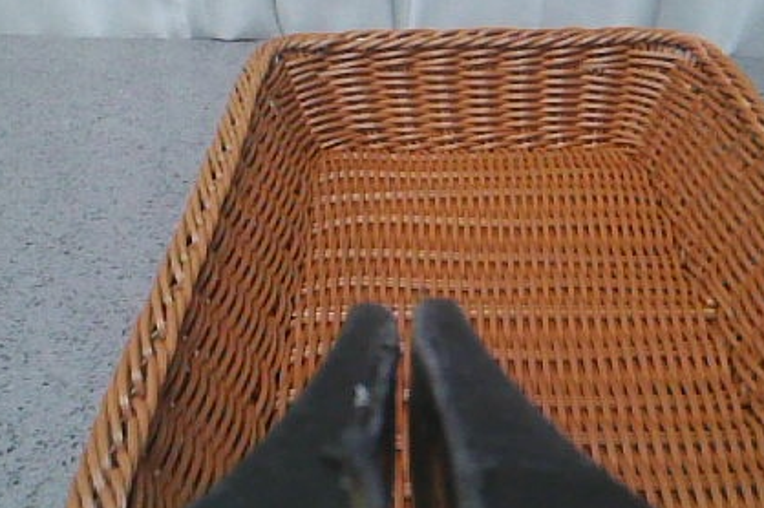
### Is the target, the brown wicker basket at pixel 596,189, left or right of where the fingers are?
right

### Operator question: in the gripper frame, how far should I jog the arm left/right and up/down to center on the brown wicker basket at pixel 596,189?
right: 9.9 cm, then down: 9.8 cm

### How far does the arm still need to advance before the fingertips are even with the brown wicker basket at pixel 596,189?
about 30.5 cm

